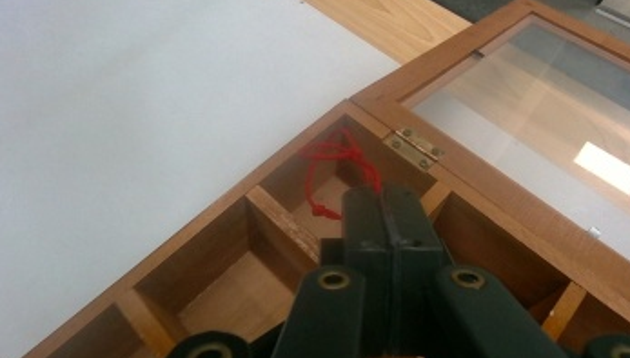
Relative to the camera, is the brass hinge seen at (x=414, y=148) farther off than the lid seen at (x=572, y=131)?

No.

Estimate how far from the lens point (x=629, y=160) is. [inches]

9.4 inches.

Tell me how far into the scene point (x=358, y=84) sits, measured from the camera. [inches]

10.8 inches.

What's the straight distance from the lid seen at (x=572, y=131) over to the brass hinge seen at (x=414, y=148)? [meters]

0.146 meters.

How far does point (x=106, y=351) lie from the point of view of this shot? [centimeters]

16.8 centimeters.

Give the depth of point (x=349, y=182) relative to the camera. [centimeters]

22.4 centimeters.

